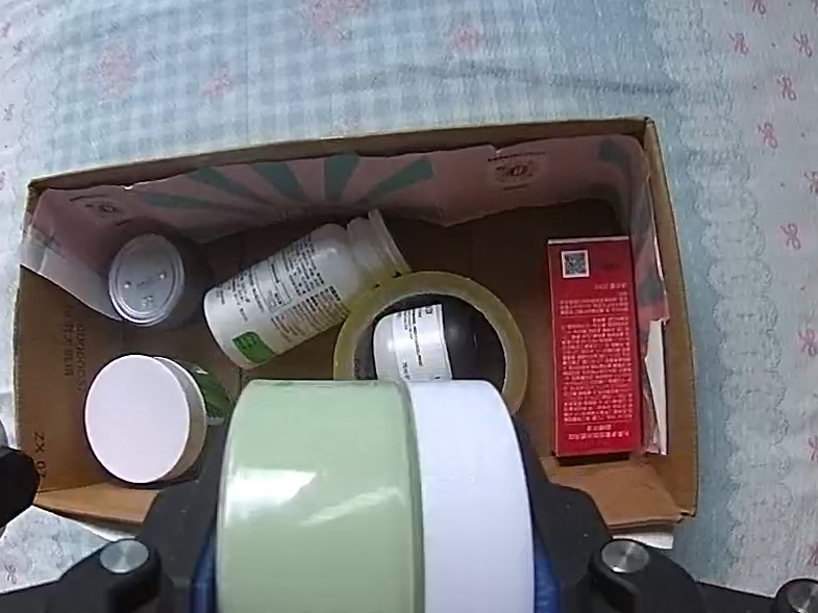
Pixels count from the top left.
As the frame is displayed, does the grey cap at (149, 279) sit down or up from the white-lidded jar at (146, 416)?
up

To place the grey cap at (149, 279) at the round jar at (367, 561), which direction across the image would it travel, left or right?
right

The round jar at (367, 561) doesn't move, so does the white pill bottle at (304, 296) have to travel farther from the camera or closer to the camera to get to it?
closer

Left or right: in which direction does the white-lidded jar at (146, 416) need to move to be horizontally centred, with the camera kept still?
right

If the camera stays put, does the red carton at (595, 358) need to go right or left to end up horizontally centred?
left

